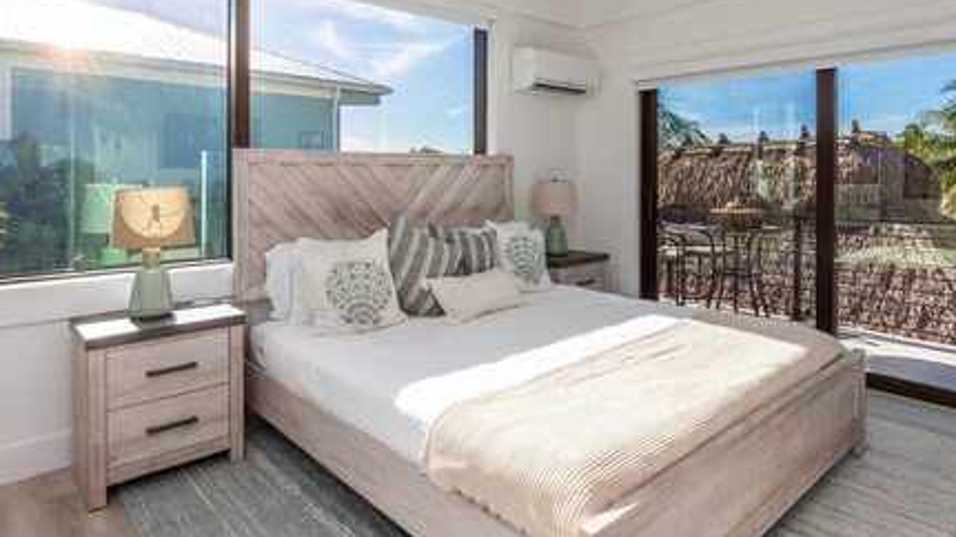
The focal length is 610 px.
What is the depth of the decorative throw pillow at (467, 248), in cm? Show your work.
Edges: (430, 235), (493, 235)
True size: about 35.6 cm
Size in pixels = 493 - 430 = 63 px
Distance = focal length * true size / size in pixels = 610 * 35.6 / 63 = 344.7 cm
